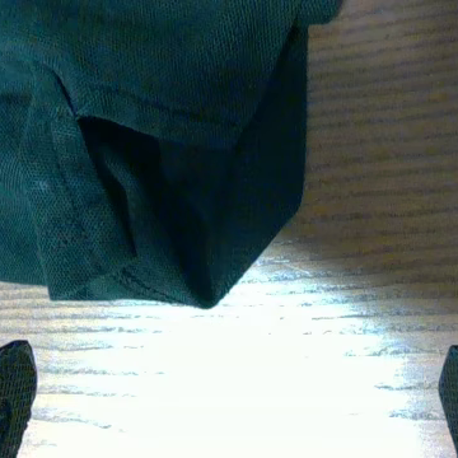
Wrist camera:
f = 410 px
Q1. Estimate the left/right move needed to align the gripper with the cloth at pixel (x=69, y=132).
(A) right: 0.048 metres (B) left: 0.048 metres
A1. B

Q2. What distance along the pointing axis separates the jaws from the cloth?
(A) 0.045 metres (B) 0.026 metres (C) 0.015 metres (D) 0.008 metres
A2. A

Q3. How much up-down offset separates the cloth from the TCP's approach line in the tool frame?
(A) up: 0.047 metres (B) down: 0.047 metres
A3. A

